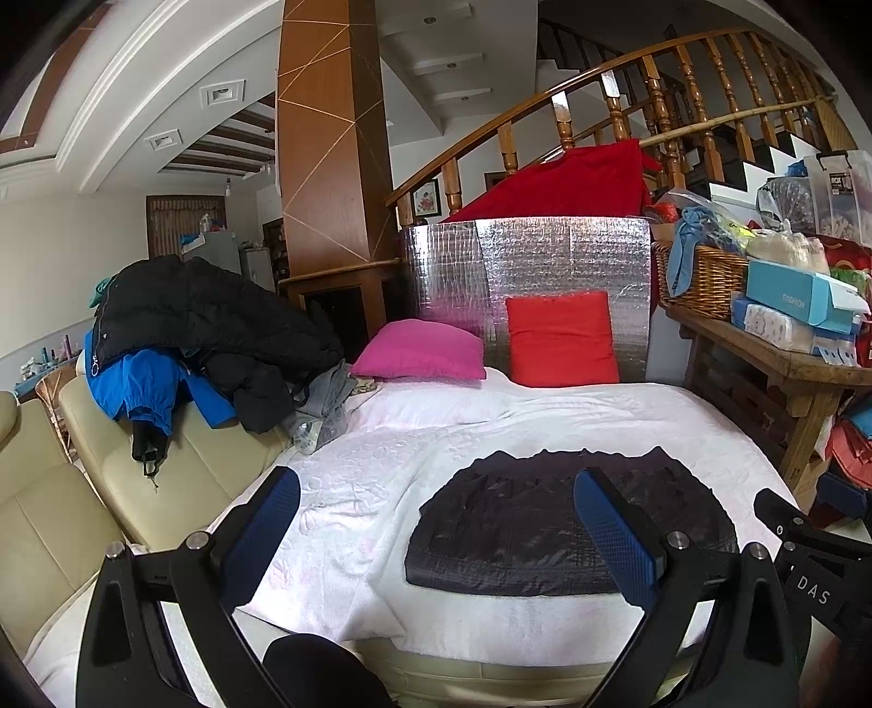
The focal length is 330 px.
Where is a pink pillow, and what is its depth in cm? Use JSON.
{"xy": [407, 347], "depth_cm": 98.1}
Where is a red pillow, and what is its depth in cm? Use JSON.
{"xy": [561, 335], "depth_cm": 114.2}
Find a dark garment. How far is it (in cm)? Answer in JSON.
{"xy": [501, 529], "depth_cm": 44.4}
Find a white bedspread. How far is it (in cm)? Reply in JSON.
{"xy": [334, 581], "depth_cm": 43.9}
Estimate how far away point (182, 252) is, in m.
3.21
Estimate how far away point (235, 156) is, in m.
3.11
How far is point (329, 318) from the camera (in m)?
1.23
